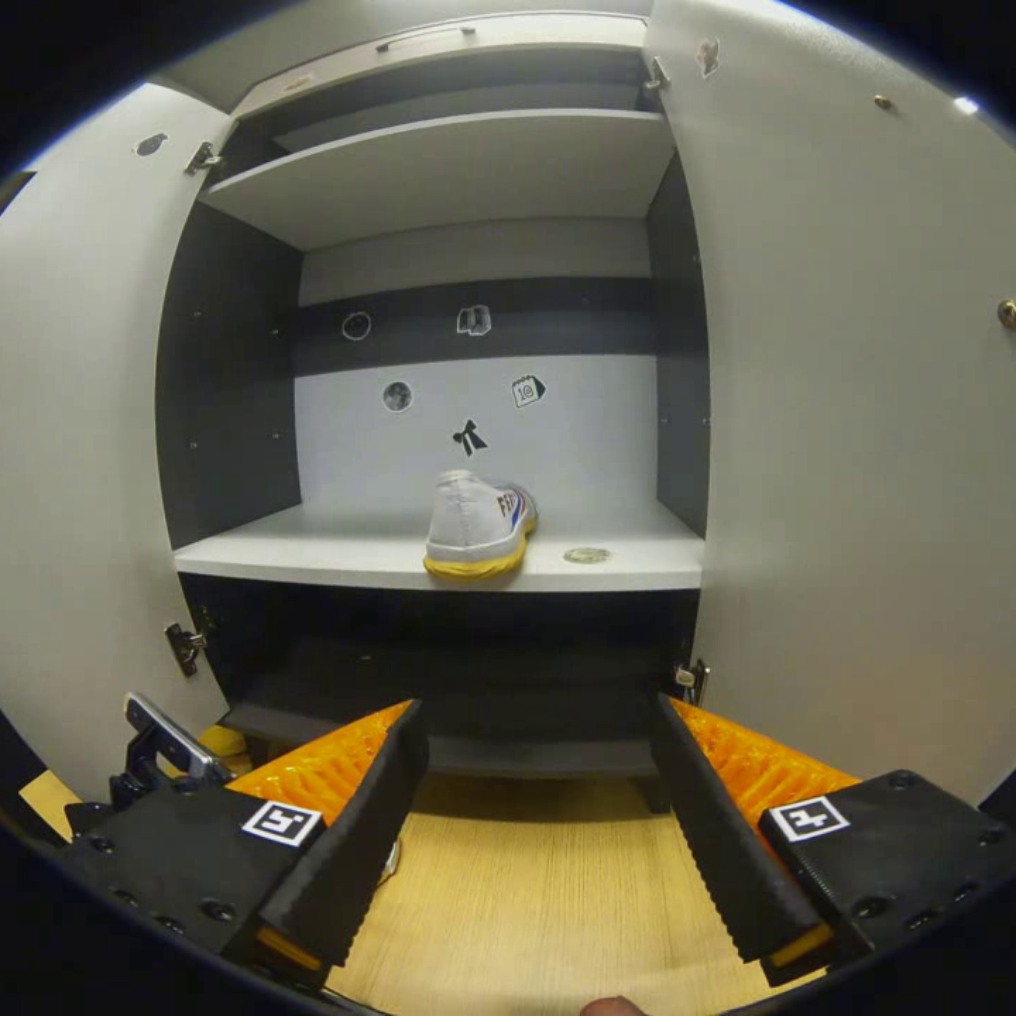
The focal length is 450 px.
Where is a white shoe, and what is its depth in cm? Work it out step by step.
Pixel: (483, 517)
Endpoints: (432, 520), (527, 535)
Size in pixels = √((527 - 432)² + (535 - 520)²) = 96 px
True size ≈ 6.2 cm
Depth = focal length · true size / size in pixels = 450 · 6.2 / 96 = 29.1 cm
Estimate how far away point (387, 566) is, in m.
0.31
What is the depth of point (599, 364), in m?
0.52
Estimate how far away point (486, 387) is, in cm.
53.5
